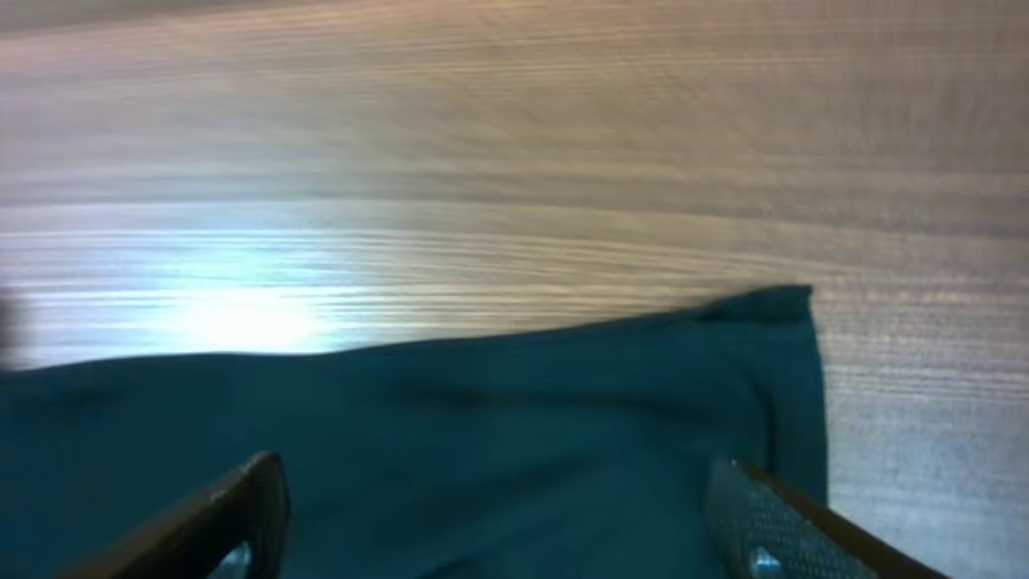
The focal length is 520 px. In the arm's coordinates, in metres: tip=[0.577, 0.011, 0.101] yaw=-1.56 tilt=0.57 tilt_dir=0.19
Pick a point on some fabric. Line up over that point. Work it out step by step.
Fabric: pixel (499, 457)
Spot straight below the gripper: (544, 415)
Error right in the image ~ -0.017 m
Error up in the image ~ -0.016 m
Image right, in the arm's axes = (cos(yaw), sin(yaw)) = (cos(-1.56), sin(-1.56)) = (0.011, -1.000)
Image up, in the arm's axes = (-sin(yaw), cos(yaw)) = (1.000, 0.011)
Move = error right * image right + error up * image up = -0.017 * (0.011, -1.000) + (-0.016) * (1.000, 0.011) = (-0.016, 0.017) m
Target = tip + move = (0.577, 0.011) + (-0.016, 0.017) = (0.561, 0.028) m
Distance to move = sqrt((-0.016)**2 + 0.017**2) = 0.023 m
Lined up before the move (within 0.02 m)? 0.023 >= 0.02, so no
